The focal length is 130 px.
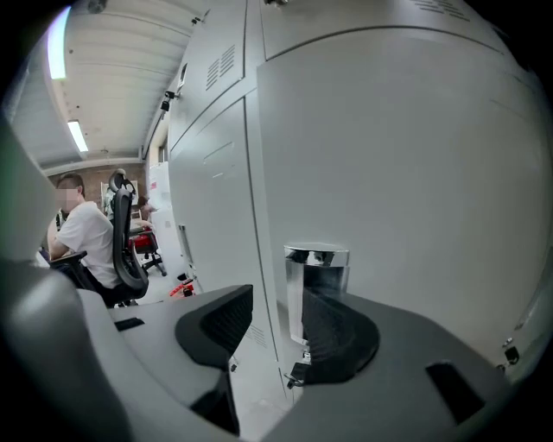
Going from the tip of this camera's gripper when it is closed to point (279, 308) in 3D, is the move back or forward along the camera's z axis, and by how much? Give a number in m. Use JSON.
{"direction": "forward", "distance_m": 0.028}

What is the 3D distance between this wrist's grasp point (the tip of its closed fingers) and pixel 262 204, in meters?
0.070

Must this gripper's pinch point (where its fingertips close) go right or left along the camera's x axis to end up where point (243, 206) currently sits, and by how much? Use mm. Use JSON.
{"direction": "left", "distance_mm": 28}

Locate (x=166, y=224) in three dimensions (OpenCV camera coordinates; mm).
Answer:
(-1064, 32, 1027)

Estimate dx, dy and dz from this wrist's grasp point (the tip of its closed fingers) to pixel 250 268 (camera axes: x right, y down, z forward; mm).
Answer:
(-25, 2, 39)

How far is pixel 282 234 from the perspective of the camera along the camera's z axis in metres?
0.112

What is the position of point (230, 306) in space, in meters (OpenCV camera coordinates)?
(-0.028, 0.050, 0.067)

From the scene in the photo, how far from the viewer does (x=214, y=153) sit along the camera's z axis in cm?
13.9

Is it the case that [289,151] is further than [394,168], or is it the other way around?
[289,151]

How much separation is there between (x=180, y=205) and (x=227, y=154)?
187 mm

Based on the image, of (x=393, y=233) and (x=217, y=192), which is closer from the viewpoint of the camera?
(x=393, y=233)

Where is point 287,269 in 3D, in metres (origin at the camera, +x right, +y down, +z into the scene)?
(0.009, 0.047, 0.123)

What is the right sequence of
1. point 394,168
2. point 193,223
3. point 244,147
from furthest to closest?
point 193,223, point 244,147, point 394,168

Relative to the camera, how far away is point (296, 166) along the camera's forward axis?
92 mm

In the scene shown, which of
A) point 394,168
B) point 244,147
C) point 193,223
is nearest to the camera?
point 394,168

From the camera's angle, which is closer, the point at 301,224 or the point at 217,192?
the point at 301,224

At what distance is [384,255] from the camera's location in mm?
71

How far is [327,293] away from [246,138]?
0.146 metres

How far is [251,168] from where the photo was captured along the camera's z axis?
114 millimetres

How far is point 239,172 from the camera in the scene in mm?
122

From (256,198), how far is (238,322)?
10.0 centimetres

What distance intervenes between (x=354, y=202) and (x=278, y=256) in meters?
0.079

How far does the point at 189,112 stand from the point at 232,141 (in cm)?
15.7

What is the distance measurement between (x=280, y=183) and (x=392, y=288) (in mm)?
118

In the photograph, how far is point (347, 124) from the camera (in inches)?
2.60

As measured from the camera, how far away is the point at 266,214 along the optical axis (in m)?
0.115

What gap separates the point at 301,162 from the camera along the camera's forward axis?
89 mm
